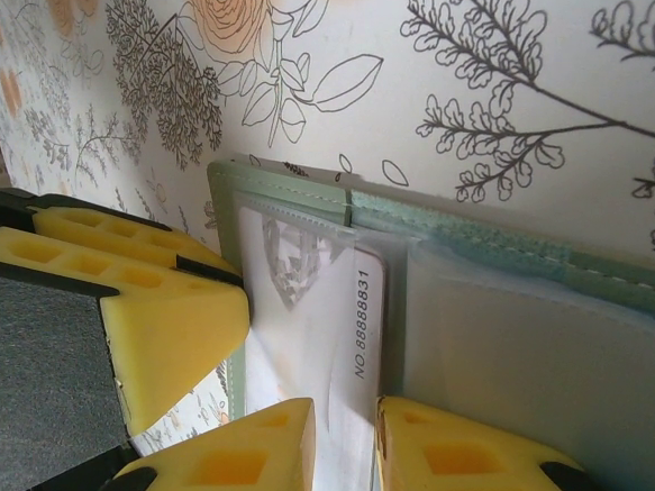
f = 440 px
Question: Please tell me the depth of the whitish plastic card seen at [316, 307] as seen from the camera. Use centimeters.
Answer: 9.8 cm

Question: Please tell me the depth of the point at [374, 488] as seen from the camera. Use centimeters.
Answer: 9.5 cm

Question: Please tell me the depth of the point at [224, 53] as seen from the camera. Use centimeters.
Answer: 11.5 cm

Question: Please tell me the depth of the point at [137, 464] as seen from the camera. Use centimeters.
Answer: 6.6 cm

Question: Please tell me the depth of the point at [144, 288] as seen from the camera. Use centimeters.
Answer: 10.2 cm

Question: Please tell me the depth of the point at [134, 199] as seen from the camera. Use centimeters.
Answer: 20.0 cm

